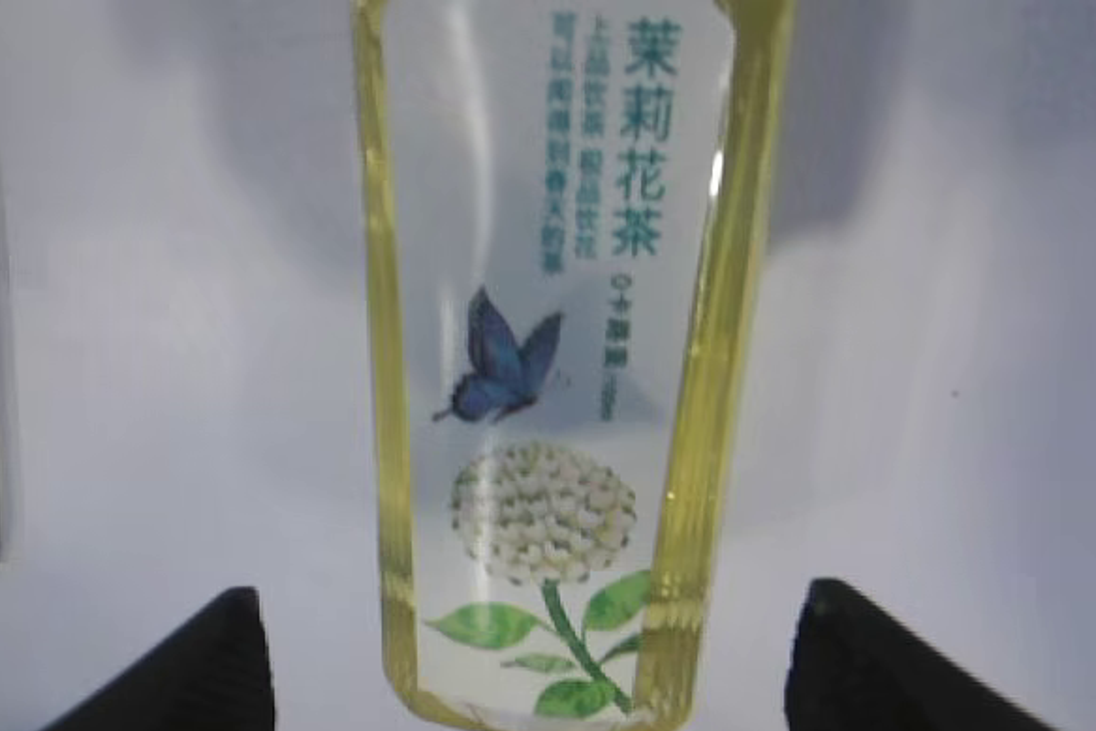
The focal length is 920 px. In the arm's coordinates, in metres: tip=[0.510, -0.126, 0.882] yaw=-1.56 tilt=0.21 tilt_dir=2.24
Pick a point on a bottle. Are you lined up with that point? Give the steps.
Bottle: pixel (548, 359)
Where the gripper would land: (545, 511)
Offset right in the image ≈ -0.001 m
Offset up in the image ≈ 0.024 m
Image right, in the arm's axes = (cos(yaw), sin(yaw)) = (cos(-1.56), sin(-1.56)) = (0.011, -1.000)
Image up, in the arm's axes = (-sin(yaw), cos(yaw)) = (1.000, 0.011)
Move = offset right × image right + offset up × image up = -0.001 × (0.011, -1.000) + 0.024 × (1.000, 0.011) = (0.024, 0.001) m
New position = tip + move = (0.510, -0.126) + (0.024, 0.001) = (0.534, -0.125) m
Length of the move = √(0.024² + 0.001²) = 0.024 m
Lined up (within 0.02 m)? 0.024 ≥ 0.02, so no
